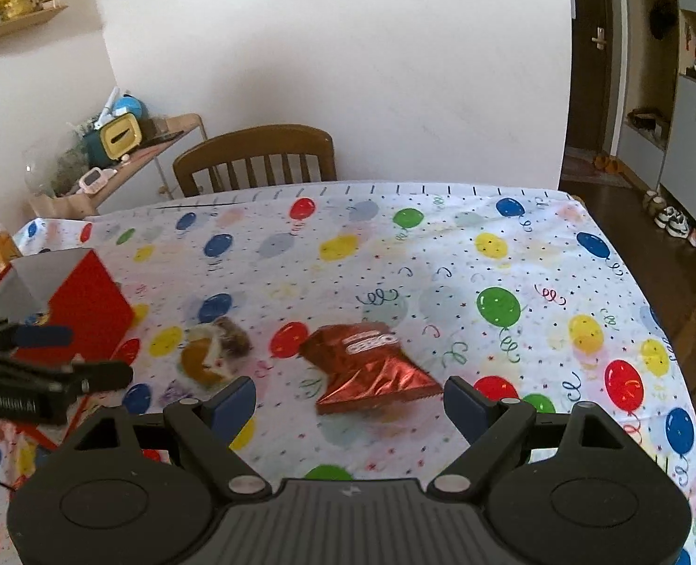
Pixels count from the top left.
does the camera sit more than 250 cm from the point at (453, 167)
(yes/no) No
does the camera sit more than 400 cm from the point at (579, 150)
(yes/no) No
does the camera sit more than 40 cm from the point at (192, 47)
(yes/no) Yes
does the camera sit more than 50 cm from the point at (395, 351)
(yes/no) No
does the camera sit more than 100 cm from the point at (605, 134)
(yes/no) Yes
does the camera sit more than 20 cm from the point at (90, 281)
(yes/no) Yes
